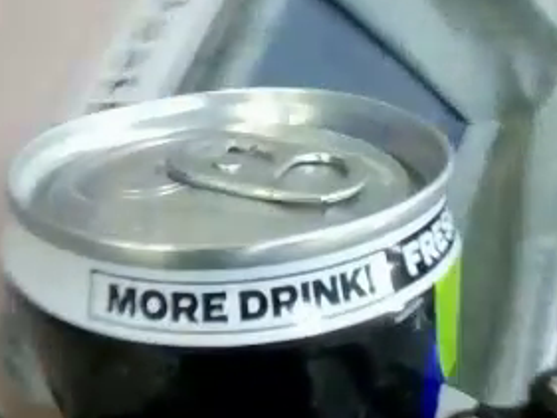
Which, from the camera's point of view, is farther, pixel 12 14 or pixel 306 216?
pixel 12 14

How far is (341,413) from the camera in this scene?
9.9cm

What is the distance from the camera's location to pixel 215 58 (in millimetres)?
273

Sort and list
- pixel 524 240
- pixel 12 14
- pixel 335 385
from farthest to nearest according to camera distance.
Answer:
1. pixel 524 240
2. pixel 12 14
3. pixel 335 385

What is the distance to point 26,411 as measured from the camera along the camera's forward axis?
0.296 metres

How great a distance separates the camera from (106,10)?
336 millimetres

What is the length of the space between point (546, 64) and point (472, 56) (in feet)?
0.152

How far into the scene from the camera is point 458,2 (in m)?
0.398

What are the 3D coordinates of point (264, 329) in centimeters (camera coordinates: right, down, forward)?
(-0.2, 1.5, 9.1)

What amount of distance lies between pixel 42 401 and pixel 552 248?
276 millimetres

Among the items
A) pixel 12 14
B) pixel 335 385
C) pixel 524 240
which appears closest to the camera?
pixel 335 385

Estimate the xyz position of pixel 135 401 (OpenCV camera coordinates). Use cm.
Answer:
(-2.0, 2.7, 9.7)

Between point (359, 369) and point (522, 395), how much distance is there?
28.3 centimetres

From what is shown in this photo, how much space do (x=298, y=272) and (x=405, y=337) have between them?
0.021m

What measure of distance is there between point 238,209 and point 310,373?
2.5cm

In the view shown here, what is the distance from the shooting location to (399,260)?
0.322 feet

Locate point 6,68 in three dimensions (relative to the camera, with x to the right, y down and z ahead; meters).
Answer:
(-0.124, -0.063, 0.309)

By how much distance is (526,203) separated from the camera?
40.4 centimetres

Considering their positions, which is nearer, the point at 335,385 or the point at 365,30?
the point at 335,385

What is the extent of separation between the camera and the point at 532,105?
16.80 inches

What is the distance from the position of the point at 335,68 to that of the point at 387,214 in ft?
0.980

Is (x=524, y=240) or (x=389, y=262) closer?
(x=389, y=262)

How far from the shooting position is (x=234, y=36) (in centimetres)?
27.2
